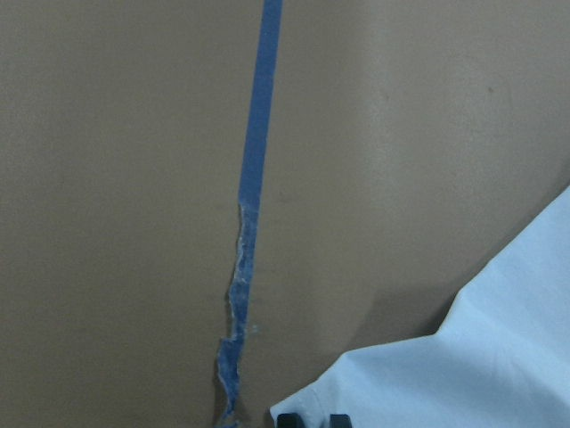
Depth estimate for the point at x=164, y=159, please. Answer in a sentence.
The depth is 18 cm.
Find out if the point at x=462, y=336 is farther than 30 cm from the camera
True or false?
False.
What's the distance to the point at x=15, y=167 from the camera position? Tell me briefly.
Around 17 cm.
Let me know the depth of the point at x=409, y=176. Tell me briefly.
Looks like 20 cm.
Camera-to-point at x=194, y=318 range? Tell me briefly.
About 16 cm.
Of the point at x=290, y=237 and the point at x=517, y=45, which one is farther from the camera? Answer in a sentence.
The point at x=517, y=45 sits farther back.
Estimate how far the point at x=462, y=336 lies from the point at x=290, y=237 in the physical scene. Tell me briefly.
8 cm
